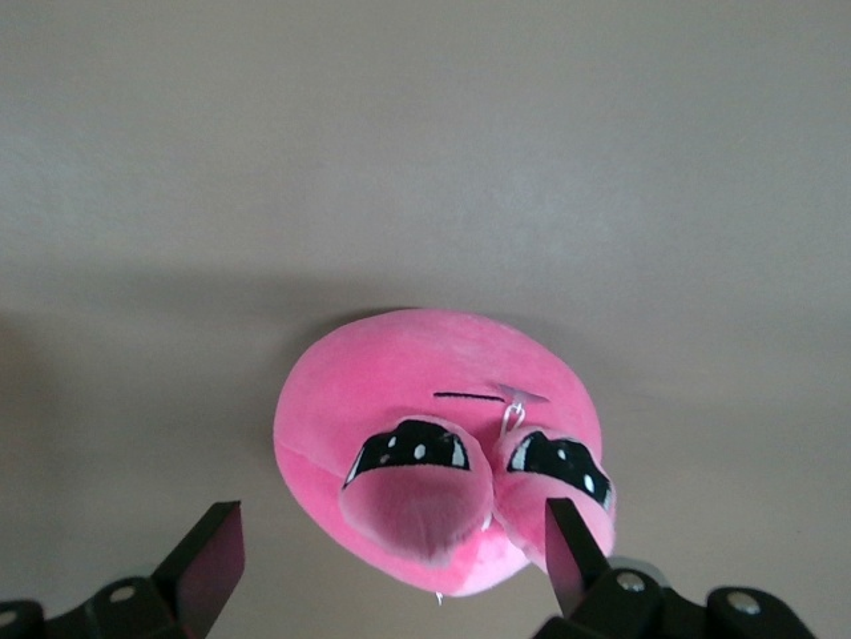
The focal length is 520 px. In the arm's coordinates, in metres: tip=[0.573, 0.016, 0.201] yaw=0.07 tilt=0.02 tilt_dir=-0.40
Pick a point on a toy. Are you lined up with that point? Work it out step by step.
Toy: pixel (426, 386)
Spot straight below the gripper: (396, 478)
Gap right in the picture ≈ 0.011 m
Gap up in the picture ≈ 0.019 m
Picture right, in the arm's axes = (cos(yaw), sin(yaw)) = (cos(0.07), sin(0.07)) = (0.998, 0.070)
Picture up, in the arm's axes = (-sin(yaw), cos(yaw)) = (-0.070, 0.998)
Move = gap right × picture right + gap up × picture up = 0.011 × (0.998, 0.070) + 0.019 × (-0.070, 0.998) = (0.010, 0.020) m
New position = tip + move = (0.573, 0.016) + (0.010, 0.020) = (0.583, 0.036) m
Distance to move = √(0.010² + 0.020²) = 0.022 m
Lined up (within 0.02 m)? 0.022 ≥ 0.02, so no
